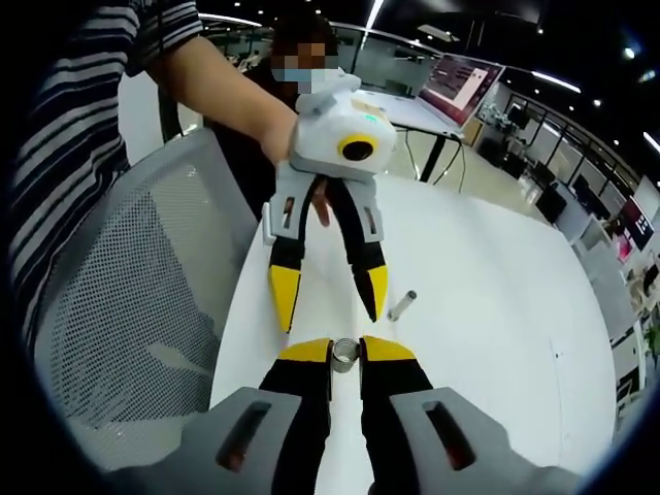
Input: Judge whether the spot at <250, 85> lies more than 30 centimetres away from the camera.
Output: No.
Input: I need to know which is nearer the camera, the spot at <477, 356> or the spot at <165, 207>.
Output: The spot at <165, 207>.
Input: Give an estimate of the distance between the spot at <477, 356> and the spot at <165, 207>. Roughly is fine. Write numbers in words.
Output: Forty-three centimetres.
